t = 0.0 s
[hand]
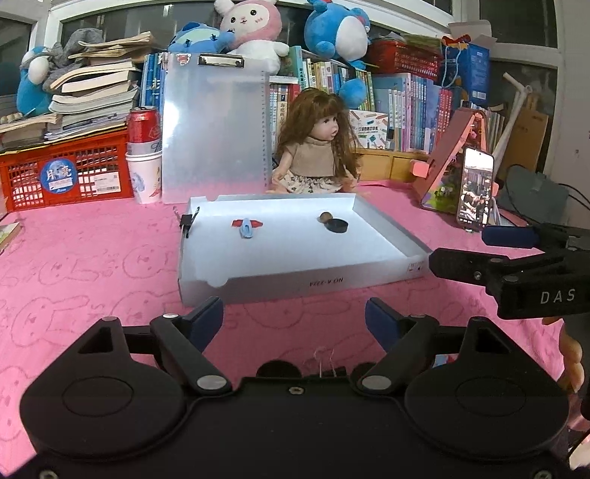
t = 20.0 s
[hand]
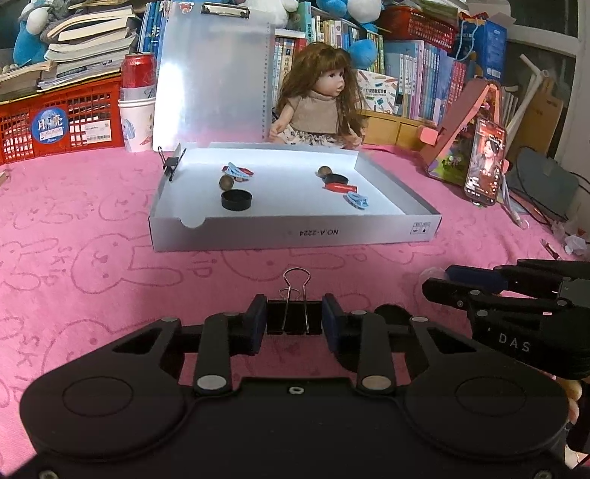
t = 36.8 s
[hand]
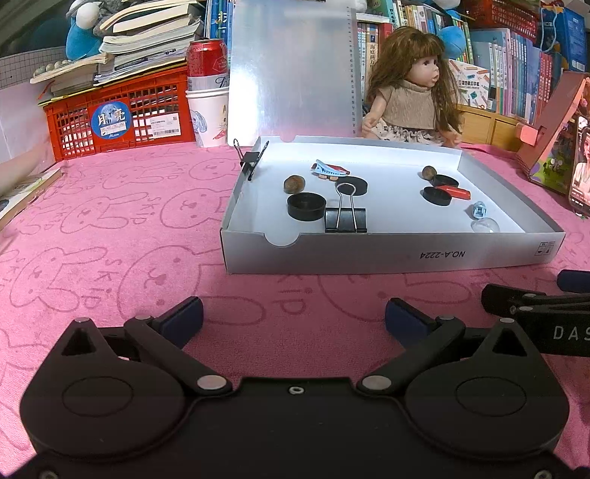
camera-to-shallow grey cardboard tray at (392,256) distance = 7.0 inches
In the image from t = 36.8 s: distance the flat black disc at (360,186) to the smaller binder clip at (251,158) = 4.6 inches
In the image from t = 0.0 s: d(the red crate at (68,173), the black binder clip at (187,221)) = 14.9 inches
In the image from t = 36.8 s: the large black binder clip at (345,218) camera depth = 9.0 inches
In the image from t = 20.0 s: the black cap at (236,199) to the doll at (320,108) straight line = 12.3 inches
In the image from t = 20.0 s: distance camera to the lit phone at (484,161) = 17.3 inches
